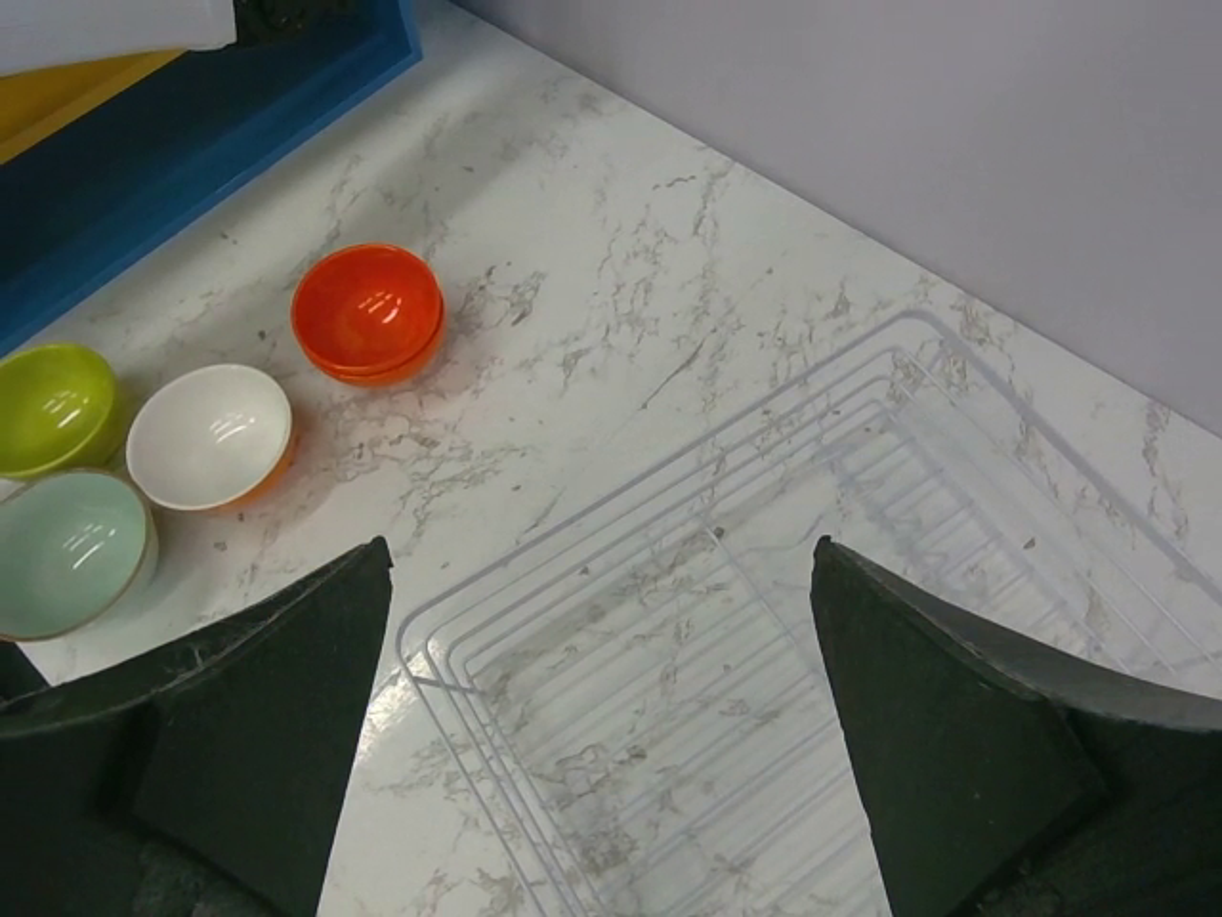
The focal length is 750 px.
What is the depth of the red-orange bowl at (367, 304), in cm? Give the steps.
Real size ≈ 11.4 cm
Edge pixels: (291, 309), (442, 309)
Apparent size = 442 − 291 = 151 px
Distance = focal length × real size / apparent size = 750 × 11.4 / 151 = 56.6 cm
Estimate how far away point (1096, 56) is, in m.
0.456
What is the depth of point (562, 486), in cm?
56.9
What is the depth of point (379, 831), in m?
0.467
